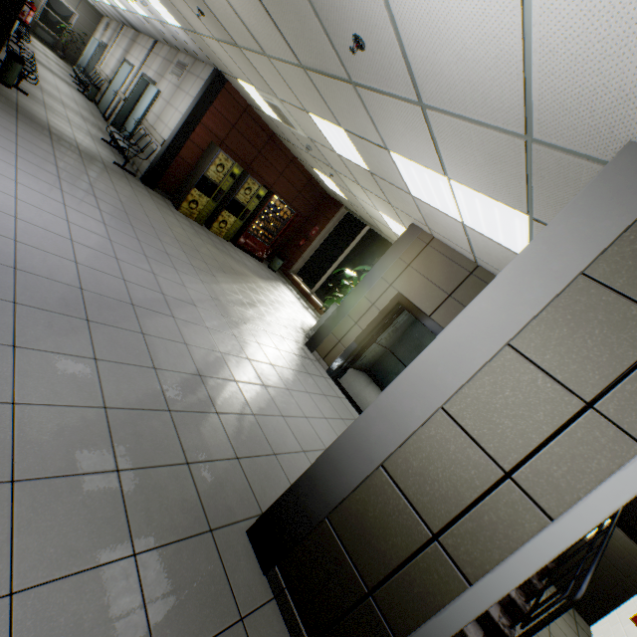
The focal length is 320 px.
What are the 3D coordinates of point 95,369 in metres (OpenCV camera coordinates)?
(-1.73, 0.40, 2.46)

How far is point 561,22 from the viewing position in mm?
1429

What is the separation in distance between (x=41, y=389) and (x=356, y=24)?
11.4 ft

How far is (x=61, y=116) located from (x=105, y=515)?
9.89m

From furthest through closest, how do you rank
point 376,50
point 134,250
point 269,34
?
point 134,250 > point 269,34 > point 376,50

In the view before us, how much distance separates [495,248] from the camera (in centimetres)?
422

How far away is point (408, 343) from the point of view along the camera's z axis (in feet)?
27.1

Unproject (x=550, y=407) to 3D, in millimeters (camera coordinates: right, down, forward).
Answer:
(1133, 434, 1553)

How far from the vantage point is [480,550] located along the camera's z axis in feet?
5.08

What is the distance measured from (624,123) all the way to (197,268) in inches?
227

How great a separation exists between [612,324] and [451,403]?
2.75 feet

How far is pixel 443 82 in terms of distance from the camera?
2.31 meters

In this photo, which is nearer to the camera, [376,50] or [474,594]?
[474,594]

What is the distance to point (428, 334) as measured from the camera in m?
8.04

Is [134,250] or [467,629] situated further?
[134,250]

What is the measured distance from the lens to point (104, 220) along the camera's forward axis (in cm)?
474

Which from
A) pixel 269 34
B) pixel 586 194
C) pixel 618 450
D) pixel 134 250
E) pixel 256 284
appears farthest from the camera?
pixel 256 284

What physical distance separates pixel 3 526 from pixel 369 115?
14.6ft

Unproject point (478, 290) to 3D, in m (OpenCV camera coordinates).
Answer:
(2.63, -0.47, 5.24)

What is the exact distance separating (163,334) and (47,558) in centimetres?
227

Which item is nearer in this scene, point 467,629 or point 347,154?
point 467,629

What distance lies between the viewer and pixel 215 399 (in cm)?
320

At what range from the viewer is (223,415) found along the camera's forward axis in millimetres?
3094
